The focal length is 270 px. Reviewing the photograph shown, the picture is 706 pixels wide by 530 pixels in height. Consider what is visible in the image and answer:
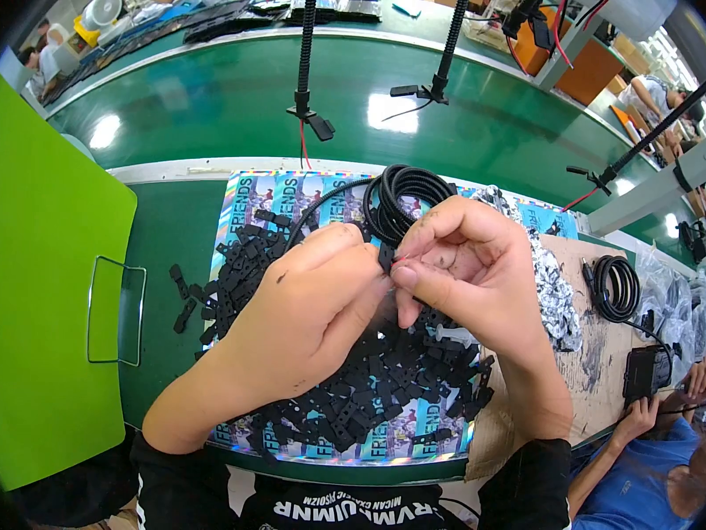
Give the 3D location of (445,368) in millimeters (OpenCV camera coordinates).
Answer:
(114, 127, 302)

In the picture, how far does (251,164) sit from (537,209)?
45.7cm

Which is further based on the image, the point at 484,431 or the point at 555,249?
the point at 555,249

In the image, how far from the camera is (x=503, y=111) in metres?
0.658

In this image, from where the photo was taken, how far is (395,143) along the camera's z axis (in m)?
1.801

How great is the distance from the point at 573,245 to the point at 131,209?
0.729 m

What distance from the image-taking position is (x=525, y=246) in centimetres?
13.4

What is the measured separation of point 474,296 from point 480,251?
3.1 cm

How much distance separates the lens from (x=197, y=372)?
173 millimetres

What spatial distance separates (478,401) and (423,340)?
0.386 ft

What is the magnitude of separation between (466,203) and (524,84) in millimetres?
748

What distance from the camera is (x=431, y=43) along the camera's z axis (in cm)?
47.6

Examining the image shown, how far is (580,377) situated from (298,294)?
1.498 feet

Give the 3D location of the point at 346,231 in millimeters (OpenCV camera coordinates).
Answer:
(-4, -18, 151)

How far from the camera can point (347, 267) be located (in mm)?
131

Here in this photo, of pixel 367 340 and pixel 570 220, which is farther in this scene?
pixel 570 220

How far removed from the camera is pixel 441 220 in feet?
0.443

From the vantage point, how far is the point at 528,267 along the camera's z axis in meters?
0.135

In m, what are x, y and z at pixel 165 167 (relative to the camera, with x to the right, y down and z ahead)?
(-0.317, -0.166, 0.357)

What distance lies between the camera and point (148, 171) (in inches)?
13.78
